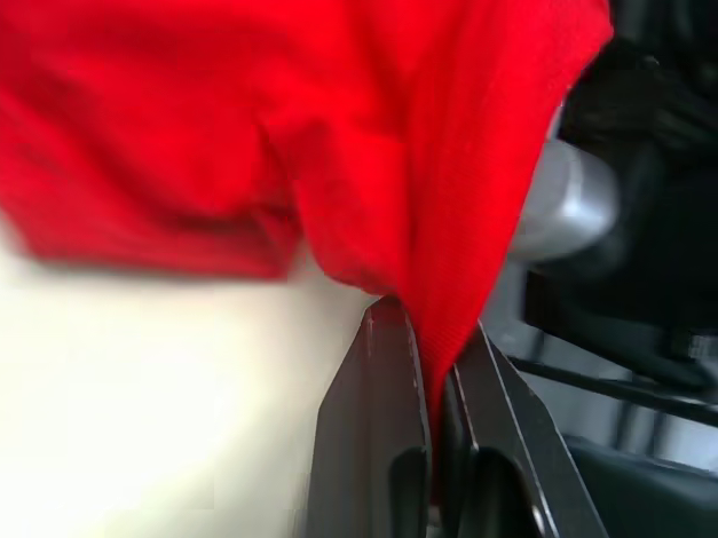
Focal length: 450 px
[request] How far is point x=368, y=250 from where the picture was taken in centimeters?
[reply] 8.9
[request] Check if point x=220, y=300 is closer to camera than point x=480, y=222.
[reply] Nope.
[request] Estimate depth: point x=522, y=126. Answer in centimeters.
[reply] 6.6
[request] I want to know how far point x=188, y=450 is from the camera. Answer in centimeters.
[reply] 12.3
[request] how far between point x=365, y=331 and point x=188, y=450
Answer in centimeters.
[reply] 8.3
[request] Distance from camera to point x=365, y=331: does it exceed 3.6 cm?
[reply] Yep.
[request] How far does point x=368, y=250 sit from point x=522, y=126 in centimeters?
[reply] 3.6
